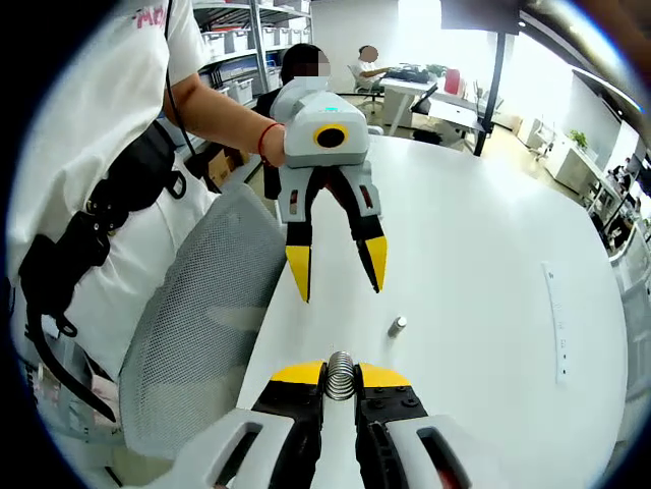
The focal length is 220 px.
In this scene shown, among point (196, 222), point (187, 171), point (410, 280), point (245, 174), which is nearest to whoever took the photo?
point (187, 171)

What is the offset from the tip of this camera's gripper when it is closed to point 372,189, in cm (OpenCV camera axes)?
(3.3, -12.9, 7.2)

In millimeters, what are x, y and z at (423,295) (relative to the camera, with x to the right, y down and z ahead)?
(144, 58, 325)

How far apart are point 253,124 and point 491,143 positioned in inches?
142.48

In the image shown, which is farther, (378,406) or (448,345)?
(448,345)

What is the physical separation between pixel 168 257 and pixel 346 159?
21.8 cm

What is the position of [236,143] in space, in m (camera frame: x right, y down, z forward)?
(-0.134, -0.160, 0.242)

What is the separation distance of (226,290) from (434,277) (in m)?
0.341

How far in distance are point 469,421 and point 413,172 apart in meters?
0.562

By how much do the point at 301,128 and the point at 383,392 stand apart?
7.02 inches

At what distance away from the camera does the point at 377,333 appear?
29.8 centimetres

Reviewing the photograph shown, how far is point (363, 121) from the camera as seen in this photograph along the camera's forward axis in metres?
0.148

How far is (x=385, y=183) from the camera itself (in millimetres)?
488

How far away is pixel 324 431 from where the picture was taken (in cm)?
22.2

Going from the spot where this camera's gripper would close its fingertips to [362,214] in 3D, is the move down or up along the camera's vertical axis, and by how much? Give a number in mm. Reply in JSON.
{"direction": "up", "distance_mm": 103}

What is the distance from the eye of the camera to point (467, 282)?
0.331m

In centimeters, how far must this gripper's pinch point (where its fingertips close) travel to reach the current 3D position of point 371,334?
18.6

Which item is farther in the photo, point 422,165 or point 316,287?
point 422,165

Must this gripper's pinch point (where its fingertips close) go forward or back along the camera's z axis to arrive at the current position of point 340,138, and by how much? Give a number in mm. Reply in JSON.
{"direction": "forward", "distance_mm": 32}

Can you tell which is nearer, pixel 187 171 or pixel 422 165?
pixel 187 171

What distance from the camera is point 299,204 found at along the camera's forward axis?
18.7 centimetres

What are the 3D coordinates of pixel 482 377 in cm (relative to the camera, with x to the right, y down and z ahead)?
(22.9, 18.1, 23.9)

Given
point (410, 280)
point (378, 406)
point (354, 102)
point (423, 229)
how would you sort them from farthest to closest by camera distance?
point (354, 102)
point (423, 229)
point (410, 280)
point (378, 406)

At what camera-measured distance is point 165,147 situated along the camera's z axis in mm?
169

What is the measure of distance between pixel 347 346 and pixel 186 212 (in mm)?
282

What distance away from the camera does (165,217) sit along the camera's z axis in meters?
0.176

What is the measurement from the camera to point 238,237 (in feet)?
1.038
